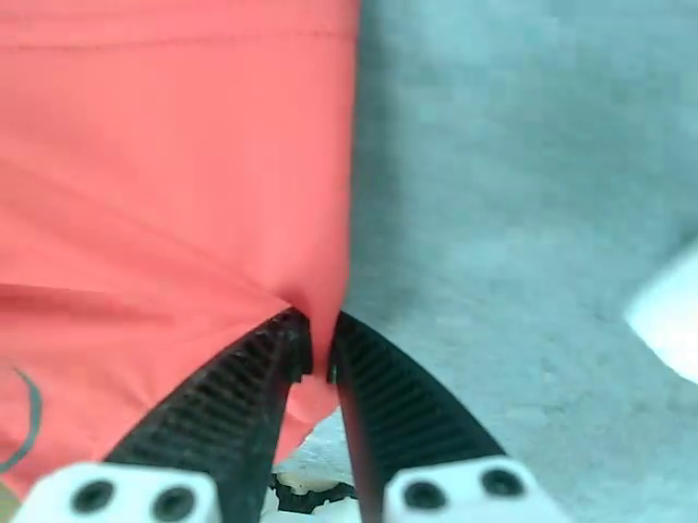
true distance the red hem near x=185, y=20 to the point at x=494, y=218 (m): 0.090
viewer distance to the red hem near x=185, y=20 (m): 0.105
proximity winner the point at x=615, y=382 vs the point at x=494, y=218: point at x=494, y=218
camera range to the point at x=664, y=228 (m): 0.132
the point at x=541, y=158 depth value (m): 0.122
